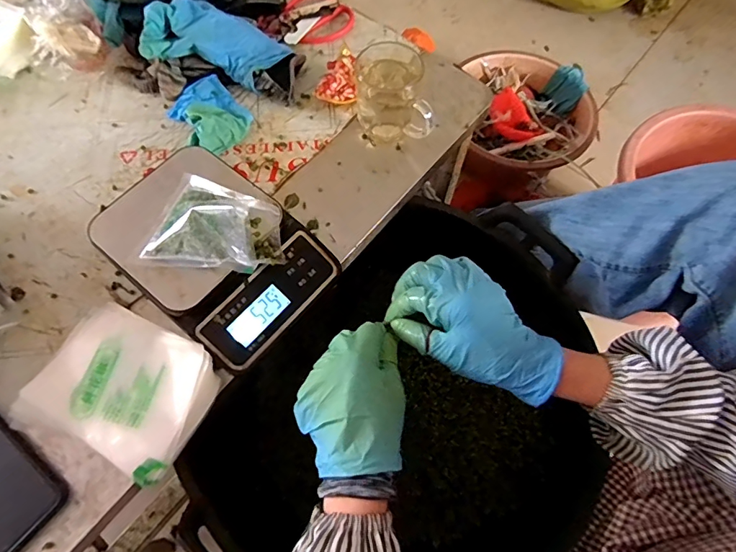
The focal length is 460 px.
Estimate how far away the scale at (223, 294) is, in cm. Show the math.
Edges: (137, 181), (292, 323)
Actual size ~ 21.3 cm
Apparent size = sqrt((292 - 137)**2 + (323 - 181)**2) = 210 px
Distance from the camera = focal length * actual size / apparent size = 460 * 21.3 / 210 = 46.7 cm
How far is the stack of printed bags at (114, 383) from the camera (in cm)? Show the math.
Edges: (51, 358), (195, 427)
Actual size ~ 14.6 cm
Apparent size = sqrt((195 - 51)**2 + (427 - 358)**2) = 160 px
Distance from the camera = focal length * actual size / apparent size = 460 * 14.6 / 160 = 42.0 cm
